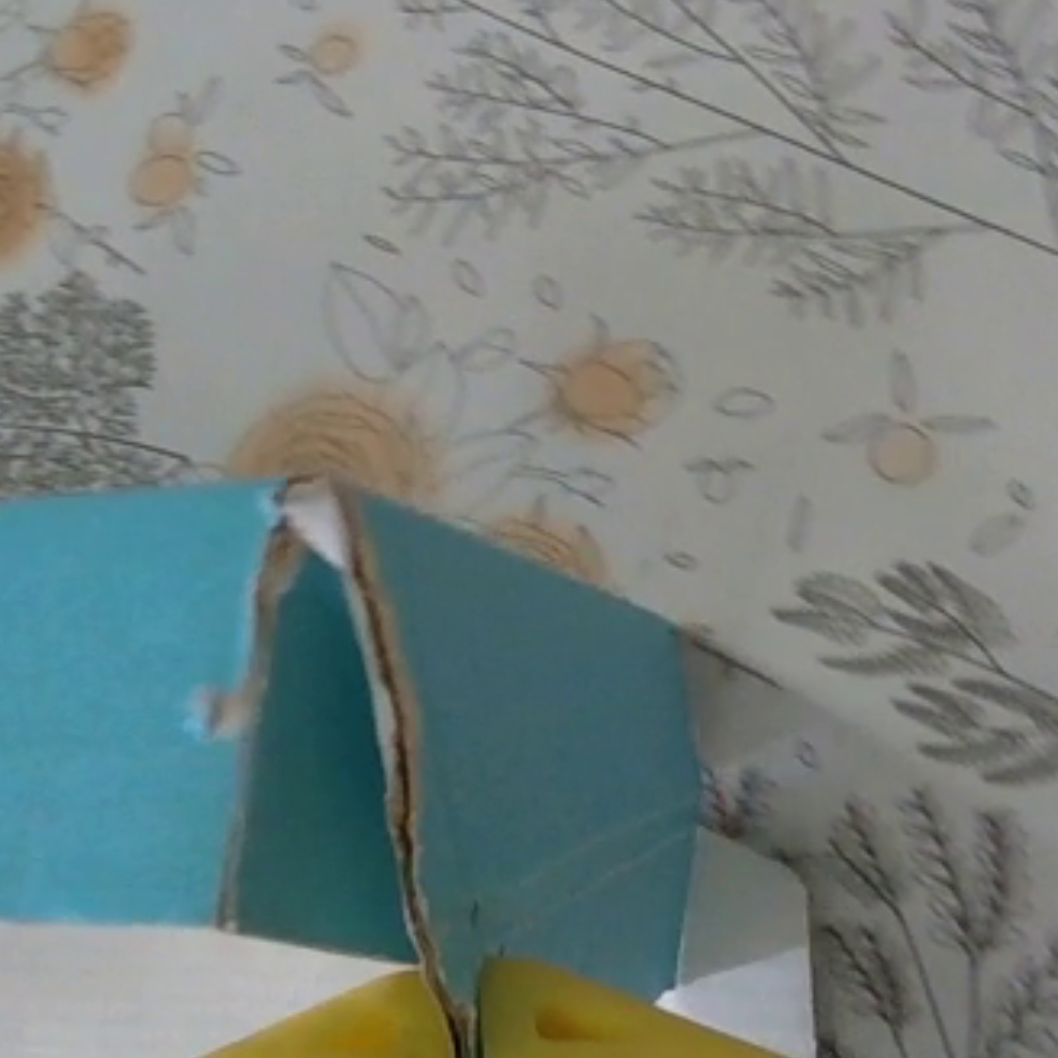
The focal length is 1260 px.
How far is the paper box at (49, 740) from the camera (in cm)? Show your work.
Physical span ≈ 2.5 cm
Edges: (28, 917), (78, 498)
Span in pixels = √((78 − 28)² + (917 − 498)²) = 422 px
Depth = focal length × physical span ÷ span in pixels = 1260 × 2.5 ÷ 422 = 7.5 cm
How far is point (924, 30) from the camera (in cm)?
20.7
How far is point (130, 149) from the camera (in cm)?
25.6
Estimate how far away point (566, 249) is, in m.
0.220
